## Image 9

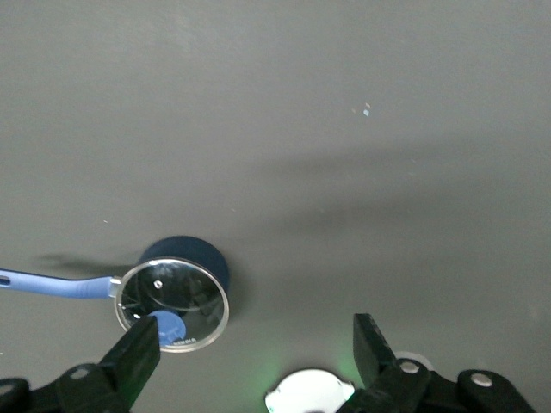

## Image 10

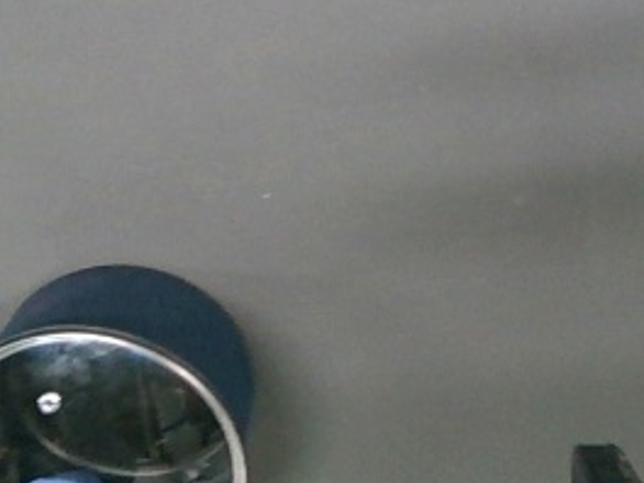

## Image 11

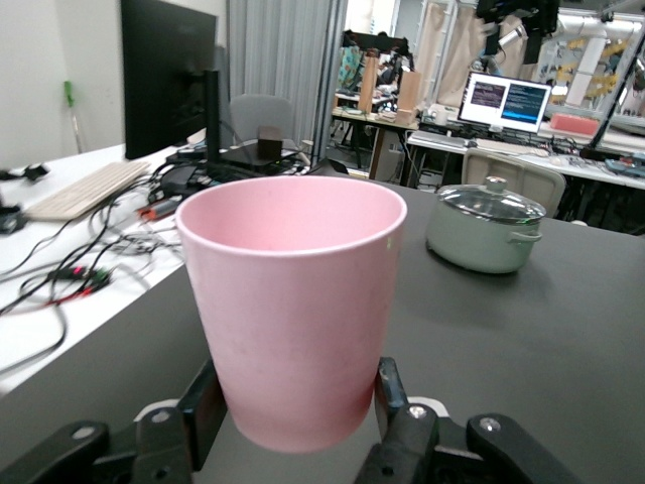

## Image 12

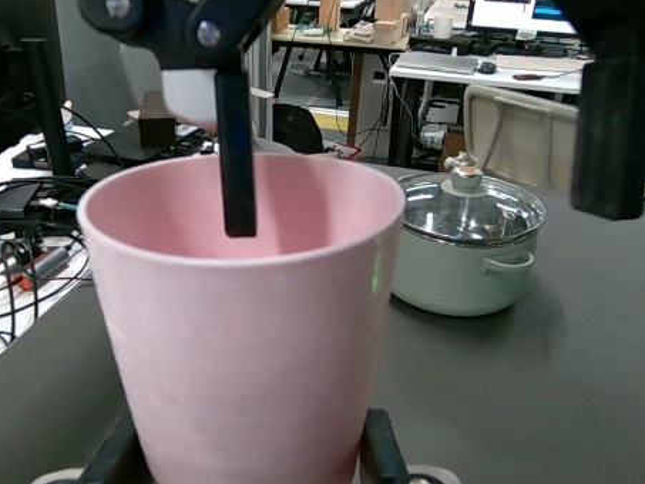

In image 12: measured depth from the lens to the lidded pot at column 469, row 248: 749 mm
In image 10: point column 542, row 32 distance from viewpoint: 499 mm
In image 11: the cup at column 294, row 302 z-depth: 96 mm
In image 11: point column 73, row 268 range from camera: 687 mm
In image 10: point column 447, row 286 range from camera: 568 mm
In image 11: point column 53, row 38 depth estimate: 2167 mm
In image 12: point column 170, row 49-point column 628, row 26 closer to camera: Point column 170, row 49
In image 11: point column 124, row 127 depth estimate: 789 mm
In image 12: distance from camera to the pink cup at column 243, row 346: 97 mm
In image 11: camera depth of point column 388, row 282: 112 mm
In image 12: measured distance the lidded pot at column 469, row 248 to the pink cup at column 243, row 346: 685 mm
